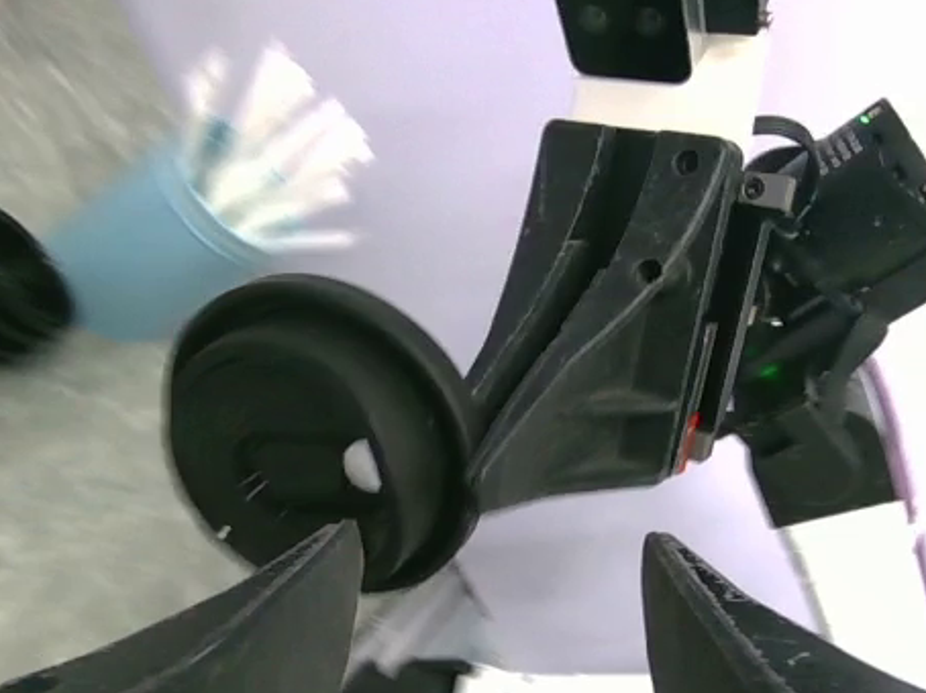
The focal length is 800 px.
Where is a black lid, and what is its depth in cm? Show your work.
Pixel: (298, 367)
Edges: (168, 433), (472, 433)
Size in the image = 472 - 168 = 304 px
True size: about 7.3 cm
Depth = focal length * true size / size in the image = 800 * 7.3 / 304 = 19.2 cm
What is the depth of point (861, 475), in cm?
35.2
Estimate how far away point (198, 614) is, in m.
0.098
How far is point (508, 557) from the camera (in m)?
0.867
